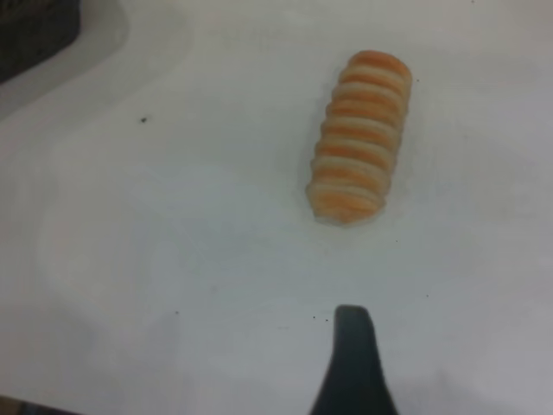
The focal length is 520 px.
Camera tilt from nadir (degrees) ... 20
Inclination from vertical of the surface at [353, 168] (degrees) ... 78
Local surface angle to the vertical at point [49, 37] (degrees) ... 2
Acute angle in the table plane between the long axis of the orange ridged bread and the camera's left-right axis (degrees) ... 74
